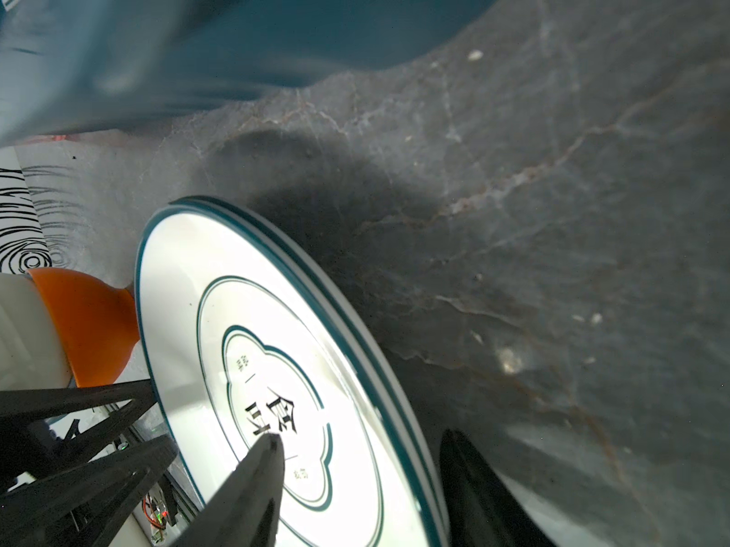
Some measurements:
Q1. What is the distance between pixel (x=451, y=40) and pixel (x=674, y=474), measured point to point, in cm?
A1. 10.4 cm

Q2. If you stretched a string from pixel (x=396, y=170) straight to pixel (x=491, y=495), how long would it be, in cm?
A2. 7.9 cm

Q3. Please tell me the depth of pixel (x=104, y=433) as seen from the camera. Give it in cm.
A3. 19.0 cm

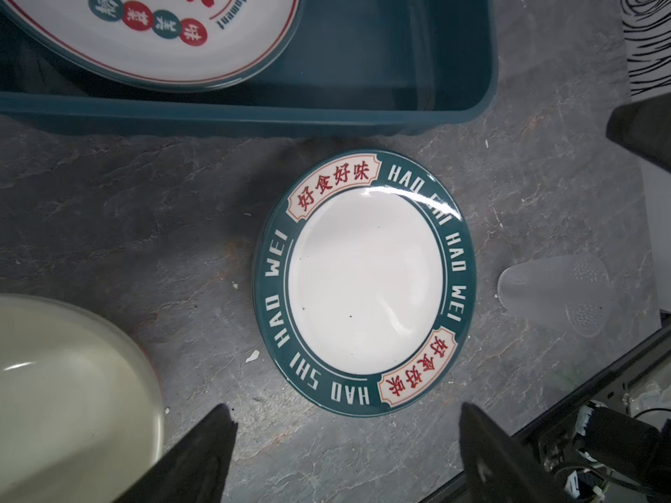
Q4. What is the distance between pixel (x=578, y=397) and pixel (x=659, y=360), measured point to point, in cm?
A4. 21.5 cm

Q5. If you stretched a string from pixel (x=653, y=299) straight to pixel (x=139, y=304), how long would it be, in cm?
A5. 70.3 cm

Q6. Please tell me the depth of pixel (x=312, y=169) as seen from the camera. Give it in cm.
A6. 21.0 cm

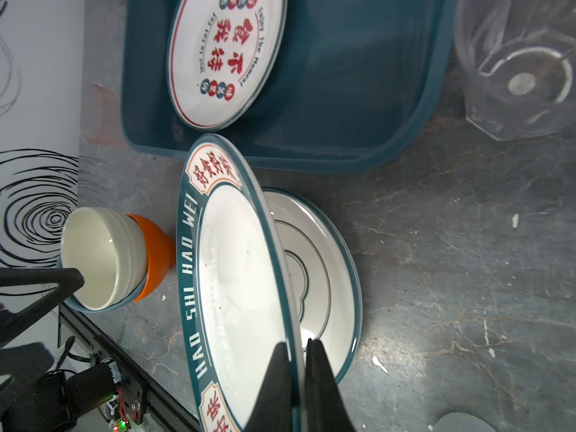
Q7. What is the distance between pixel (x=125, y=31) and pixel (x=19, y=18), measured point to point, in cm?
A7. 45.2 cm

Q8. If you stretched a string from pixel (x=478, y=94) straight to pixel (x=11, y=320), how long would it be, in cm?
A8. 38.0 cm

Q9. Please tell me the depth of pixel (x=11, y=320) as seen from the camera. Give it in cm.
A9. 18.9 cm

